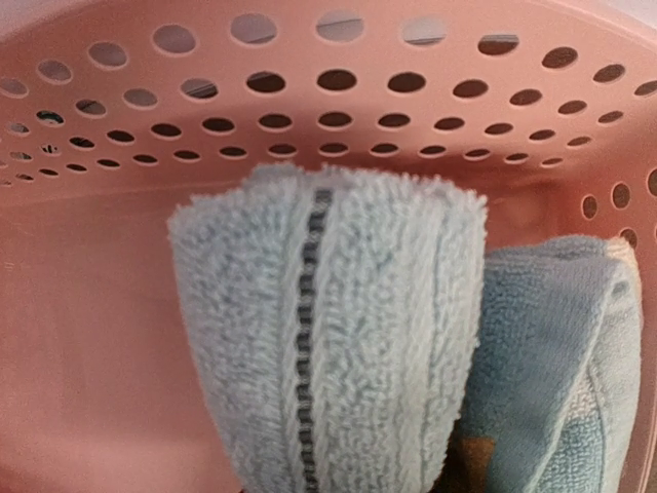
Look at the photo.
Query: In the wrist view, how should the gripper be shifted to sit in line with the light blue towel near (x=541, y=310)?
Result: Right: 4.3 cm, up: 4.9 cm.
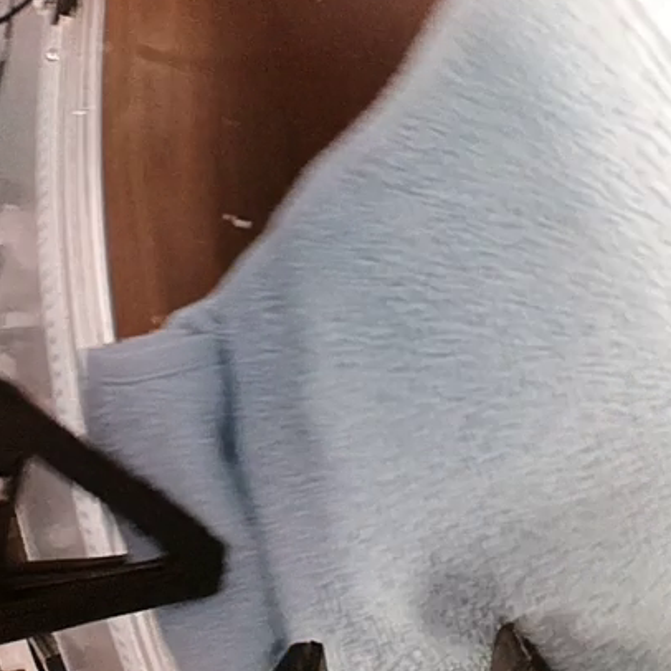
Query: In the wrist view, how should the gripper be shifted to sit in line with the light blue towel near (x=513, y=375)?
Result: Right: 1.7 cm, up: 4.8 cm.
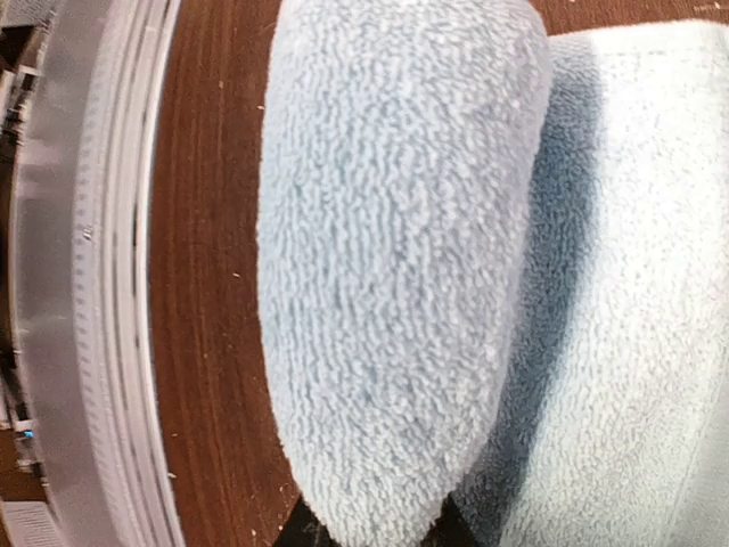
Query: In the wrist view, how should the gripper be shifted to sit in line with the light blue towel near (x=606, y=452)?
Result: Right: 4.8 cm, up: 2.6 cm.
